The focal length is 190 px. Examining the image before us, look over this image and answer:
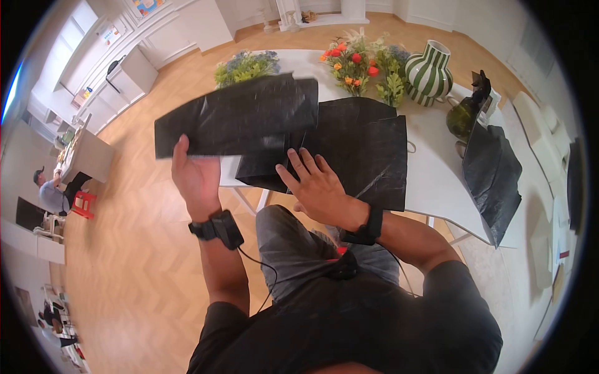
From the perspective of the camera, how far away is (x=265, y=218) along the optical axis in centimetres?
60.4

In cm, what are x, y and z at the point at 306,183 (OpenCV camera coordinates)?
(2.9, -0.6, 34.5)

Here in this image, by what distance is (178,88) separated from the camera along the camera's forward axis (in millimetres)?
1951

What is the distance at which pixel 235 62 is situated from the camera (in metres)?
0.565

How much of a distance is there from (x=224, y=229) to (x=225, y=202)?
0.922 m

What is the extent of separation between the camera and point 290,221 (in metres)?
0.620

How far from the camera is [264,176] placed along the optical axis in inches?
17.20

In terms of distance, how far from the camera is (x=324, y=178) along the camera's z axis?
344mm

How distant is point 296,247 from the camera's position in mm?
544

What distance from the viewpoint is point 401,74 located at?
1.350 ft

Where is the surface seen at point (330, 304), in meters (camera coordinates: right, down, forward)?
(0.058, 0.173, 0.239)

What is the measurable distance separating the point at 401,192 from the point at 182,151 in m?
0.415

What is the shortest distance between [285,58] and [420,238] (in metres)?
0.699

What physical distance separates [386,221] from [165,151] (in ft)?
1.263

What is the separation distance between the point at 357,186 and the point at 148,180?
197.6 centimetres

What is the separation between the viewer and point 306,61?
0.580m

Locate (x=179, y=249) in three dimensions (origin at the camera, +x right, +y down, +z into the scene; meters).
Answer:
(-0.857, 0.480, 1.248)

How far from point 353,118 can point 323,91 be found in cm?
15.9
